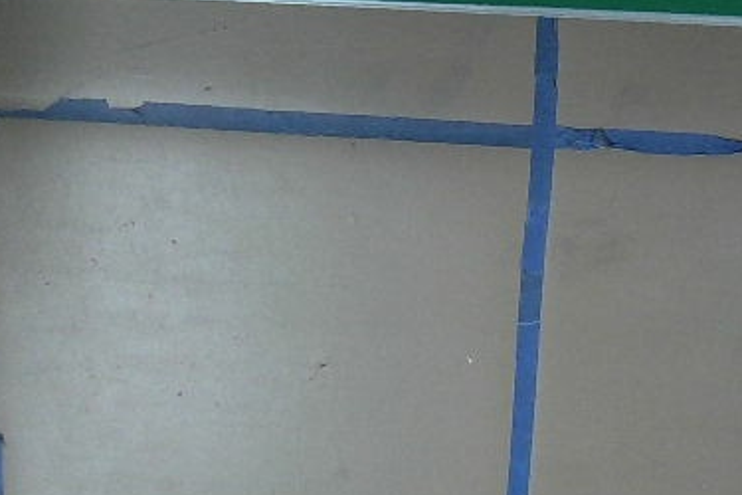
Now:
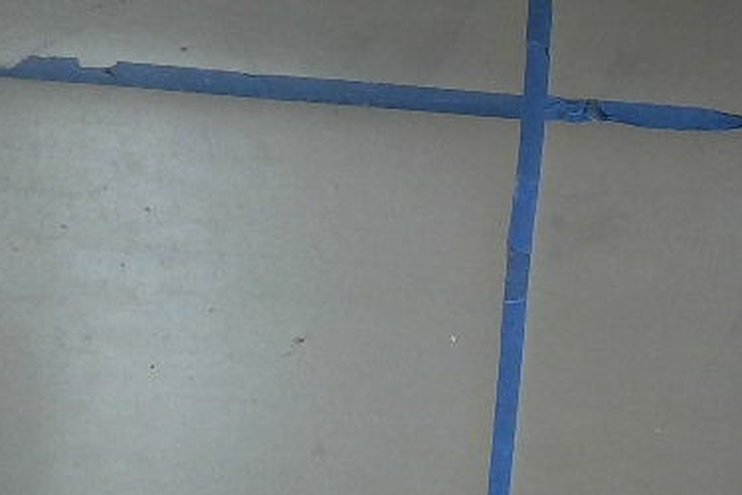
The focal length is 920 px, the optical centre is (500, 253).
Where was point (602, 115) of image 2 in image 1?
[609, 143]
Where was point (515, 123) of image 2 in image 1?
[526, 152]
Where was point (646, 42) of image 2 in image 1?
[648, 72]
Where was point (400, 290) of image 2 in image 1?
[418, 314]
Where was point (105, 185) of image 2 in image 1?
[134, 219]
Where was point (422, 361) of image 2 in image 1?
[440, 383]
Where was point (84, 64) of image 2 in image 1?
[113, 105]
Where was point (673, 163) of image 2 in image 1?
[677, 187]
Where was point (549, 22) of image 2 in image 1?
[555, 56]
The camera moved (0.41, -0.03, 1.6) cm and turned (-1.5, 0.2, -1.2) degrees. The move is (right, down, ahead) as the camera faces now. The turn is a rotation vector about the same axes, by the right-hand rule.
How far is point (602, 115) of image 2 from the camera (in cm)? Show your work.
Match in image 1: (609, 143)
Lens distortion: small
With the camera's turn undone = (609, 143) rotated by (1.5, -0.2, 1.2) degrees = (609, 121)
Shift in x = 609 - 602 = 7 px, too small to triangulate
Estimated depth ≈ 38.9 cm
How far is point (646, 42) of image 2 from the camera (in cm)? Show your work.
Match in image 1: (648, 72)
Lens distortion: small
With the camera's turn undone = (648, 72) rotated by (1.5, -0.2, 1.2) degrees = (650, 50)
Shift in y = 50 - 42 = 8 px, too small to triangulate
Estimated depth ≈ 38.3 cm
